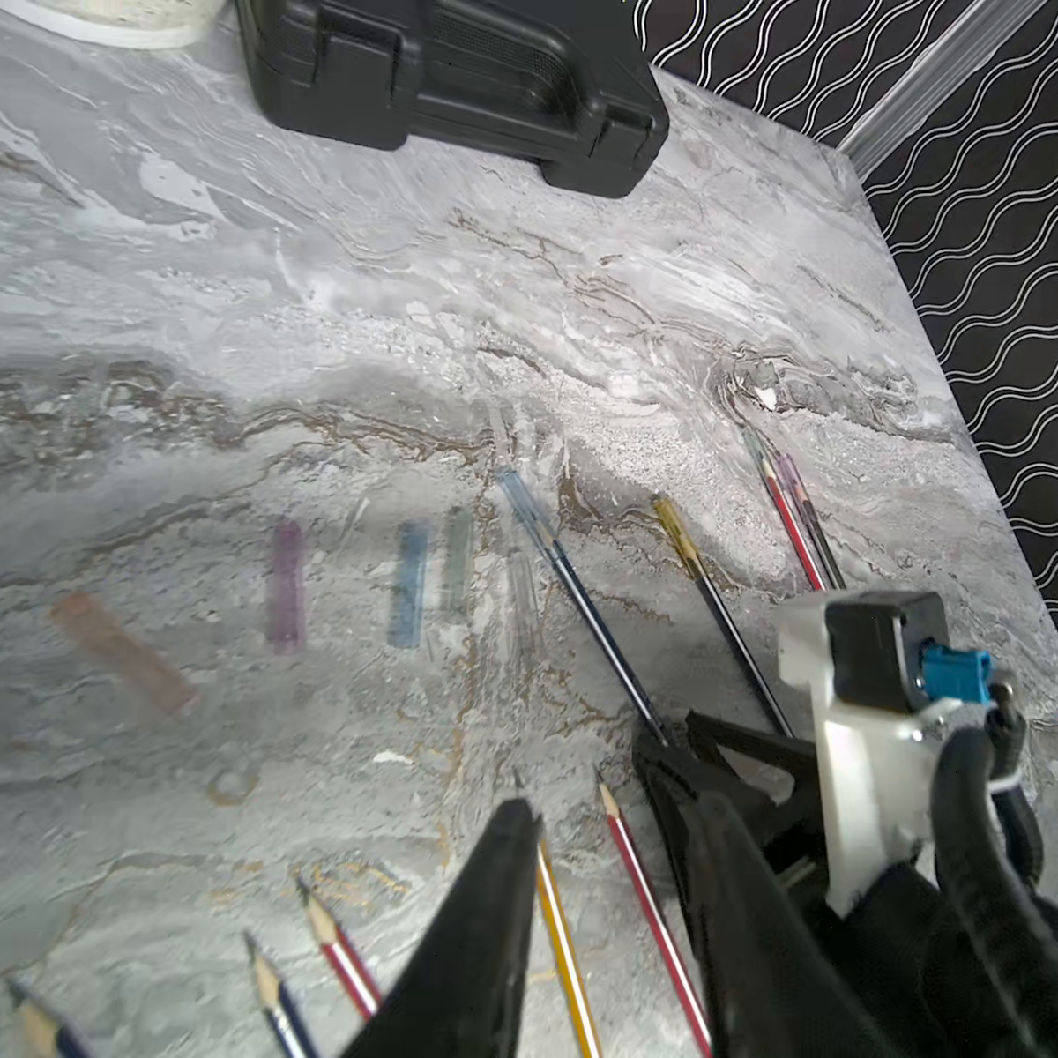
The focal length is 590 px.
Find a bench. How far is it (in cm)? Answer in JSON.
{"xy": [61, 276], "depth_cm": 21.9}
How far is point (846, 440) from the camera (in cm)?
46.4
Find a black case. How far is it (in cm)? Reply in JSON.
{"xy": [454, 81], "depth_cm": 30.7}
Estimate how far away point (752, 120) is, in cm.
58.6
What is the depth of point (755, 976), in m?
0.062
